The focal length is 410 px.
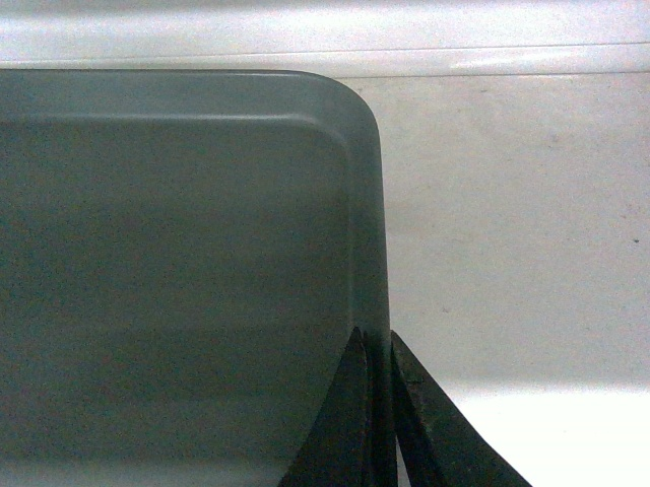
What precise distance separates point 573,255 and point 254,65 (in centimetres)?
22.8

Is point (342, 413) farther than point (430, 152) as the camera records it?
No

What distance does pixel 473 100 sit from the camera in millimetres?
267

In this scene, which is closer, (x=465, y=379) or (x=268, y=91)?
(x=268, y=91)

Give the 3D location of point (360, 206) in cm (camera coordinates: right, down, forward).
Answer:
(0.9, -1.4, 13.2)

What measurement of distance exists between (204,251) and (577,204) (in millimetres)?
195

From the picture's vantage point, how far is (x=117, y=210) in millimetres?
134

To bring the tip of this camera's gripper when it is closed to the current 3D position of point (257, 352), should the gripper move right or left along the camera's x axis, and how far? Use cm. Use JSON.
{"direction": "left", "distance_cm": 2.9}

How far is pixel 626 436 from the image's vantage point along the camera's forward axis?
15.4 centimetres

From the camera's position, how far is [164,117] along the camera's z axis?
154mm

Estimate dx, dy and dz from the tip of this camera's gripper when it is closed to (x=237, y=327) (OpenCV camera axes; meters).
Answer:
(-0.035, -0.002, 0.010)

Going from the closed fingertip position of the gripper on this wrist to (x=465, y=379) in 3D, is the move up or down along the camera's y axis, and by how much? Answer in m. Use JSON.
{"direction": "down", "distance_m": 0.031}

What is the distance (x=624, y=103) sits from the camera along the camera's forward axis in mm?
258

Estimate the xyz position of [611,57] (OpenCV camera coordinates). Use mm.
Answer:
(184, -128, 267)

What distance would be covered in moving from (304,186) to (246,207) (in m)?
0.02

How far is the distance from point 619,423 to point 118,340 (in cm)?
18.1

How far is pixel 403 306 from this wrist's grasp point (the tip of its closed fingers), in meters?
0.09

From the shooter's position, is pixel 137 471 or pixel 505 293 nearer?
pixel 137 471

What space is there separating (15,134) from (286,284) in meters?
0.12

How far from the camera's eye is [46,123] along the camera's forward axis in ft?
0.51

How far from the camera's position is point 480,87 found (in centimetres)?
27.4

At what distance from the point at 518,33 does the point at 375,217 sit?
0.689 ft

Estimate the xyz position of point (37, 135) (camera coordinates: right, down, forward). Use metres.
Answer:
(-0.112, -0.043, 0.152)

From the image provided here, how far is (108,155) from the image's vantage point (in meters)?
0.15

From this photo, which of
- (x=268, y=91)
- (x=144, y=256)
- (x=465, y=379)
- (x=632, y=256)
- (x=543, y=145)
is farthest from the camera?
(x=543, y=145)

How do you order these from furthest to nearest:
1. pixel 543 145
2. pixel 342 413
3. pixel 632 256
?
pixel 543 145
pixel 632 256
pixel 342 413

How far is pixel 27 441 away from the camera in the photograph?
0.09m
